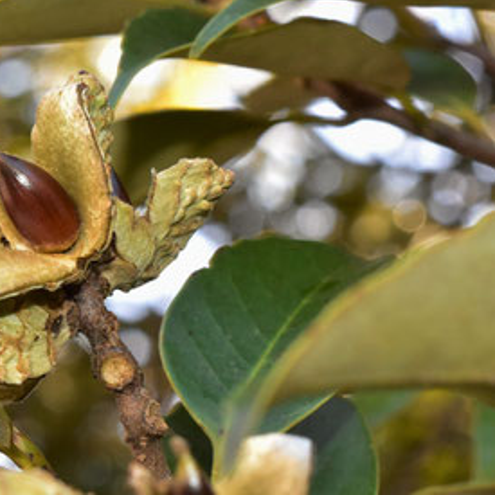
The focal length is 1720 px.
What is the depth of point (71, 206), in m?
0.20
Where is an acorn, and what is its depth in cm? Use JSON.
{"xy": [35, 202], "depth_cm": 19.3}
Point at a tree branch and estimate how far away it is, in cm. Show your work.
Position in the image: (121, 377)
Edges: (83, 283), (162, 477)
Apparent size = √((162 − 83)² + (477 − 283)²) = 209 px
True size ≈ 2.3 cm
Distance = focal length × true size ÷ apparent size = 1720 × 2.3 ÷ 209 = 18.9 cm
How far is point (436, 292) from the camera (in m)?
0.14
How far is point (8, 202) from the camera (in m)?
0.20
